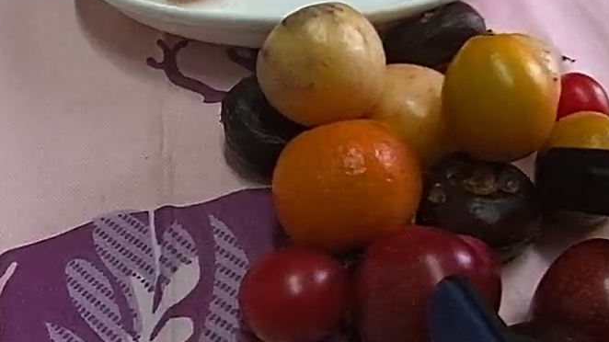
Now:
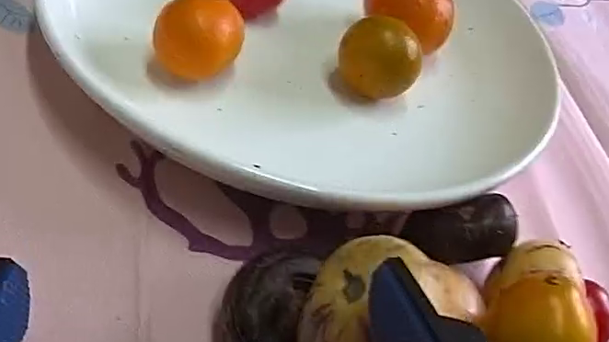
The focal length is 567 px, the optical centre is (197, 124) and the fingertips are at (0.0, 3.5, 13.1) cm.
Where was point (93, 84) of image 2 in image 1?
out of view
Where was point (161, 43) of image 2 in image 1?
out of view
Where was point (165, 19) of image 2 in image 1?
out of view
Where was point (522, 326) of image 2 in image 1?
[471, 86]
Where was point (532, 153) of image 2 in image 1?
out of view
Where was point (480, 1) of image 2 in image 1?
out of view
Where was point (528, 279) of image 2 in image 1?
[471, 48]
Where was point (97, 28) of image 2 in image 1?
out of view
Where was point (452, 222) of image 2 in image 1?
[416, 30]
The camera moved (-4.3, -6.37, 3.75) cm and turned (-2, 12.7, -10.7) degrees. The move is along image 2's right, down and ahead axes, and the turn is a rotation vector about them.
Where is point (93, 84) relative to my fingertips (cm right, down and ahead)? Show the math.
Match in image 1: out of view, so can't triangulate
Depth by eye ~ 18.7 cm
Right of the camera = (x - centre x) * depth / focal length = (93 - 197) * 18.7 / 567 = -3.4 cm
Down from the camera = (y - centre y) * depth / focal length = (84 - 124) * 18.7 / 567 = -1.3 cm
Offset = (right, down, depth) - fingertips = (-3.4, -1.3, 18.7) - (0.0, 3.5, 13.1) = (-3.4, -4.8, 5.6) cm
Would the fingertips close on that exact spot? no
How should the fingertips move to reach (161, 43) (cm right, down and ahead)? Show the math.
Match in image 1: out of view, so can't triangulate
Depth by eye ~ 22.2 cm
Right of the camera = (x - centre x) * depth / focal length = (161 - 197) * 22.2 / 567 = -1.4 cm
Down from the camera = (y - centre y) * depth / focal length = (43 - 124) * 22.2 / 567 = -3.2 cm
Offset = (right, down, depth) - fingertips = (-1.4, -3.2, 22.2) - (0.0, 3.5, 13.1) = (-1.4, -6.7, 9.1) cm
Would the fingertips close on that exact spot? no
